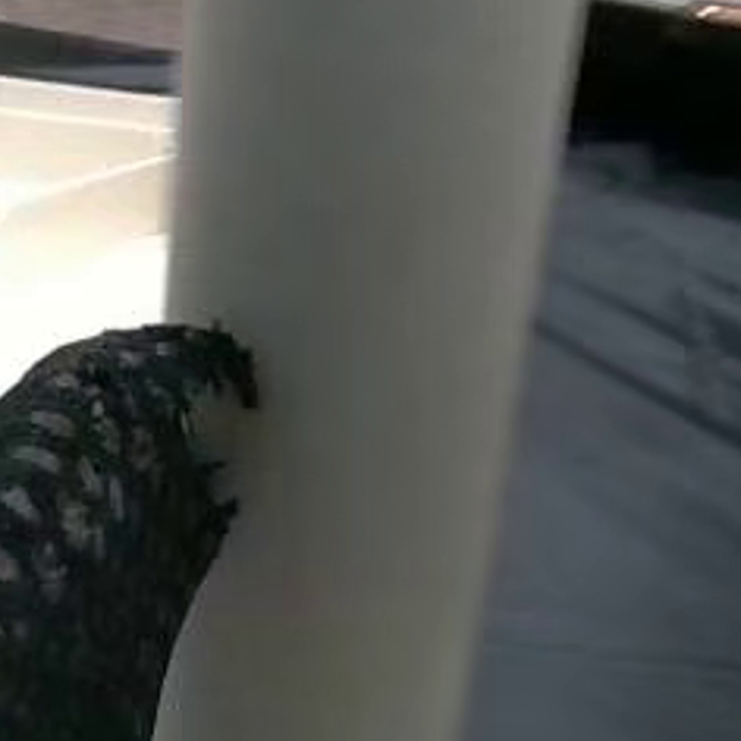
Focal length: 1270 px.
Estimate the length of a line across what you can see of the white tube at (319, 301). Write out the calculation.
Actual size ≈ 3.1 cm
Edge pixels: (175, 291), (529, 316)
Apparent size = √((529 − 175)² + (316 − 291)²) = 355 px
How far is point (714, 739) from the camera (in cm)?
28.6
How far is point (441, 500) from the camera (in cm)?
11.2
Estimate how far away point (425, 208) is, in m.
0.102
